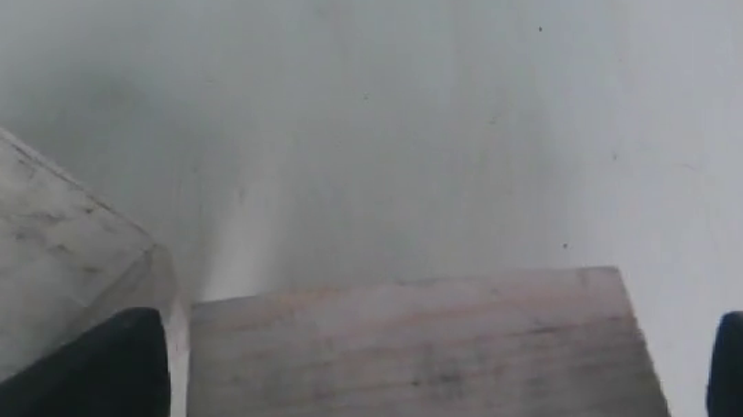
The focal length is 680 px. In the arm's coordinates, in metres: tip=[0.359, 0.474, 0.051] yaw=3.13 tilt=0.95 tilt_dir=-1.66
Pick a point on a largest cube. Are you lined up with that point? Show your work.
Largest cube: pixel (420, 390)
Spot straight below the gripper: (435, 350)
Error right in the image ≈ -0.003 m
Error up in the image ≈ -0.008 m
Image right, in the arm's axes = (cos(yaw), sin(yaw)) = (cos(3.13), sin(3.13)) = (-1.000, 0.012)
Image up, in the arm's axes = (-sin(yaw), cos(yaw)) = (-0.012, -1.000)
Move = error right × image right + error up × image up = -0.003 × (-1.000, 0.012) + (-0.008) × (-0.012, -1.000) = (0.003, 0.008) m
New position = tip + move = (0.359, 0.474) + (0.003, 0.008) = (0.362, 0.482) m
Distance to move = √(0.003² + 0.008²) = 0.009 m
Lined up (within 0.02 m)? 0.009 < 0.02, so yes
